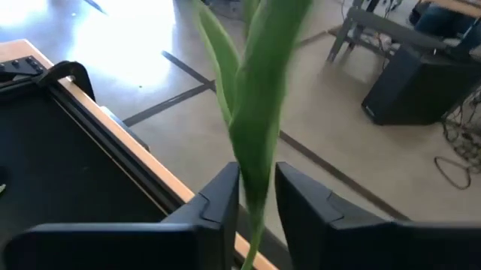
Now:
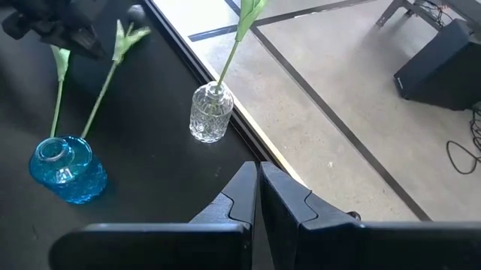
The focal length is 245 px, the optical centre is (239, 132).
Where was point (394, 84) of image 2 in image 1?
[365, 112]
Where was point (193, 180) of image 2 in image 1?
out of view
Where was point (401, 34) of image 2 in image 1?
[351, 65]
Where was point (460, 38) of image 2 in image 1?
[412, 61]
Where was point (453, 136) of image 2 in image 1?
[436, 151]
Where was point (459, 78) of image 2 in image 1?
[422, 96]
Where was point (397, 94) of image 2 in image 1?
[370, 122]
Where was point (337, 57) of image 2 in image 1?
[303, 98]
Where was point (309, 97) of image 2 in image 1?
[289, 146]
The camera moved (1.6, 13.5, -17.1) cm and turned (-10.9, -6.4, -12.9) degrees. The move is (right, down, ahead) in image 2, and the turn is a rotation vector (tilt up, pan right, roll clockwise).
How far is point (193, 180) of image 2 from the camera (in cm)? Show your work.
Match in image 1: out of view, so can't triangulate
Estimated depth ≈ 38.6 cm
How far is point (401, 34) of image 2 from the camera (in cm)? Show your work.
Match in image 1: (351, 65)
Lens distortion: small
Without the rotation = (351, 65) rotated by (10.9, 6.4, 12.9) degrees = (415, 40)
Shift in x = 415 - 401 = 14 px
Pixels from centre = 415 - 239 = 176 px
Depth = (focal length * move right - pixels from centre * move ahead) / shift = (245 * 1.6 - 176 * (-17.1)) / 14 = (392 - (-3009.6)) / 14 = 3401.6 / 14 = 243.0 cm
